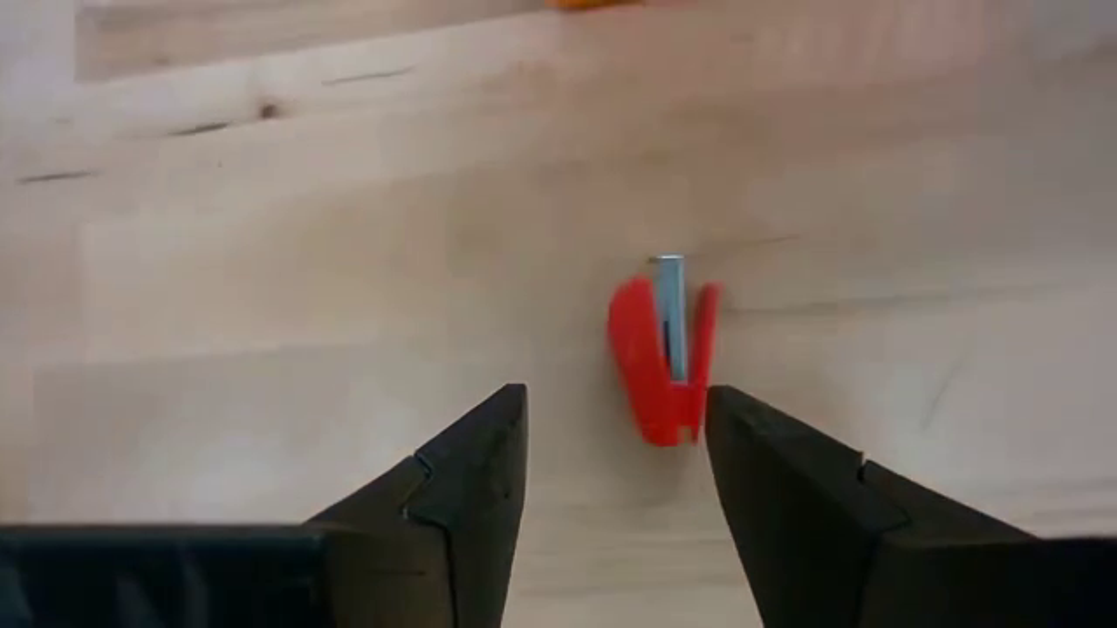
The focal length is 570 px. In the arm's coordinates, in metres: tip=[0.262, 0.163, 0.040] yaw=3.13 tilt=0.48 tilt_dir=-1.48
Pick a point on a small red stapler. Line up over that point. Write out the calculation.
Small red stapler: at (662, 353)
Going straight down, the gripper lands at: (609, 411)
Offset right in the image ≈ 0.013 m
Offset up in the image ≈ 0.015 m
Image right, in the arm's axes = (cos(yaw), sin(yaw)) = (cos(3.13), sin(3.13)) = (-1.000, 0.012)
Image up, in the arm's axes = (-sin(yaw), cos(yaw)) = (-0.012, -1.000)
Move = offset right × image right + offset up × image up = 0.013 × (-1.000, 0.012) + 0.015 × (-0.012, -1.000) = (-0.013, -0.015) m
Target = tip + move = (0.262, 0.163) + (-0.013, -0.015) = (0.249, 0.148) m
Length of the move = √((-0.013)² + (-0.015)²) = 0.01985 m
Lined up before moving (within 0.02 m)? 0.01985 < 0.02, so yes
